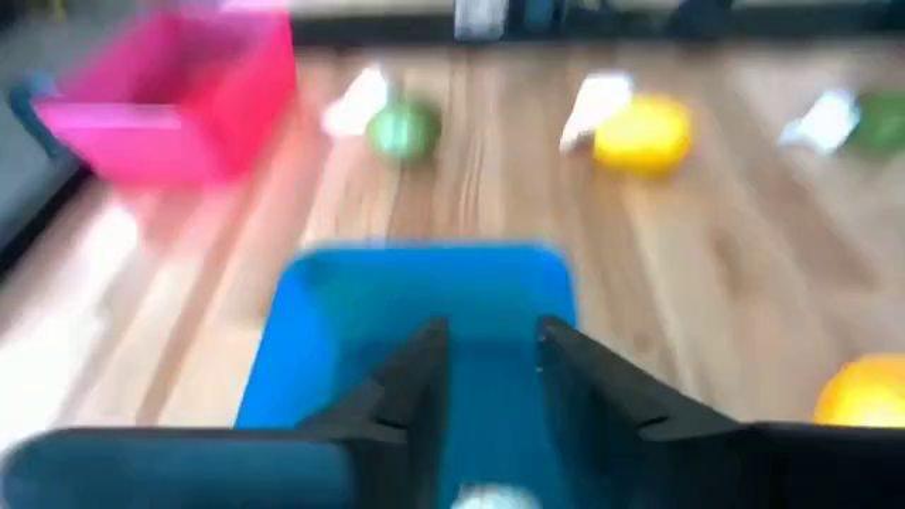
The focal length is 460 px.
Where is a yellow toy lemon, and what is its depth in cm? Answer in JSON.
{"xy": [642, 139], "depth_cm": 31.3}
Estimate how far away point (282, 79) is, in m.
0.401
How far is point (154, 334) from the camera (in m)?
0.263
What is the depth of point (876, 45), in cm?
45.0
